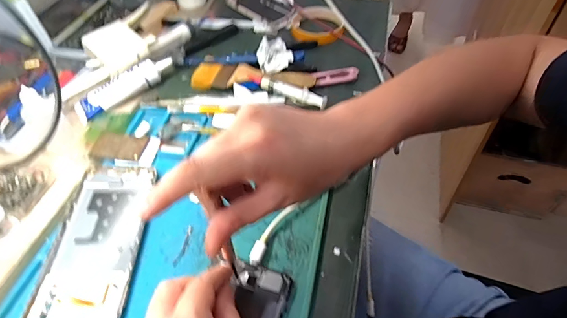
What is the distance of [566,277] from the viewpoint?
107.6 cm

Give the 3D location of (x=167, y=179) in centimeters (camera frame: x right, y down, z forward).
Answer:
(-6.7, 1.2, 20.8)

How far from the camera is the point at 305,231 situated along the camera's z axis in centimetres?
33.2

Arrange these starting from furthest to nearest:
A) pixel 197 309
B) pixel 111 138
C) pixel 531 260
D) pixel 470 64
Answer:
pixel 531 260, pixel 111 138, pixel 470 64, pixel 197 309

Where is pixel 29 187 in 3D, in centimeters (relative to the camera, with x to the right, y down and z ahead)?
(-26.7, 3.0, 37.8)

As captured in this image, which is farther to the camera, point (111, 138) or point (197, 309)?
point (111, 138)

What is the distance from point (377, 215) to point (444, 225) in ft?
0.716

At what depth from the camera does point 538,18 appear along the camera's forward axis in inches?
28.41

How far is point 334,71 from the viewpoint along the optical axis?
472 mm

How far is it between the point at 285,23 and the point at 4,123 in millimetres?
409

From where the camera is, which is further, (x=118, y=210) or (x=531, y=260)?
(x=531, y=260)

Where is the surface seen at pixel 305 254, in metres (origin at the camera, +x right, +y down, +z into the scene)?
(0.019, 0.084, 0.317)

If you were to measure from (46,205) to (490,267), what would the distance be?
47.92 inches

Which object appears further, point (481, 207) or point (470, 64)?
point (481, 207)

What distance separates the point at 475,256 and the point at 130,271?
3.770 ft

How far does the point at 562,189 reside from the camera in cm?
102.6

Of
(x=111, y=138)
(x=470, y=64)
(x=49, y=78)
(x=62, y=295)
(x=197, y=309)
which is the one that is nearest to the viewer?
(x=197, y=309)

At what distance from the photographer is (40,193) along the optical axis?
1.242 ft

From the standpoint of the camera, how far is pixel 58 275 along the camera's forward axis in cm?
30.8

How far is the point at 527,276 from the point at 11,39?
1.385 metres

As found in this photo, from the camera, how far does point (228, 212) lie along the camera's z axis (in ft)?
0.772

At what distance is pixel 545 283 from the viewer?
1080 mm

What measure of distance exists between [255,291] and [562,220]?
3.933 feet
